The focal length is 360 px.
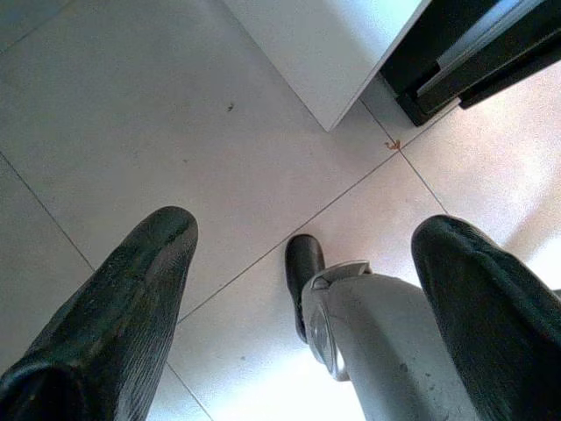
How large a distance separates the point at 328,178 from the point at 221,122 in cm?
21.2

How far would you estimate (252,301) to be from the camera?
63.0 cm

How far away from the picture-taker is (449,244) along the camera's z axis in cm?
8.5

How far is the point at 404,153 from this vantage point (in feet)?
2.092

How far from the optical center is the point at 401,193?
63.9cm

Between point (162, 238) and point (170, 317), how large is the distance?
19mm

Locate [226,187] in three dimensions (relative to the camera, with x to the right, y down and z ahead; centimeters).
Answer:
(-10.1, -3.7, 62.7)

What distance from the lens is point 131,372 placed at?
0.209 ft

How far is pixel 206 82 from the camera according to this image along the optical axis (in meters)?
0.625

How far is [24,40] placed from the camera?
631 mm

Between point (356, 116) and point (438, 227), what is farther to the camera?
point (356, 116)

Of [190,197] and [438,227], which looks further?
[190,197]

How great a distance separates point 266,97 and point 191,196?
21.6cm

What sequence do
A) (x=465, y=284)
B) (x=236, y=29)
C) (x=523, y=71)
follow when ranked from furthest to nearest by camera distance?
(x=236, y=29) > (x=523, y=71) > (x=465, y=284)

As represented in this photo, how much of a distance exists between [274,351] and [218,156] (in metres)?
0.359

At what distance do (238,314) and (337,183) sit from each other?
0.290 metres

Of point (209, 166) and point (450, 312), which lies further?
point (209, 166)

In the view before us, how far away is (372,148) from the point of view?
0.632 m

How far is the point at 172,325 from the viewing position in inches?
3.50

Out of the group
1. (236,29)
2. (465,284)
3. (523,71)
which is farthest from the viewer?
(236,29)

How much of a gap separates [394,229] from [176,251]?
0.599 metres

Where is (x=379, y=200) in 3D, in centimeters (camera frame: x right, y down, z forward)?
(17.2, -1.4, 63.8)

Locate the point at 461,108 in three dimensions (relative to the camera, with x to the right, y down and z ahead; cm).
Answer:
(31.1, -17.5, 62.3)
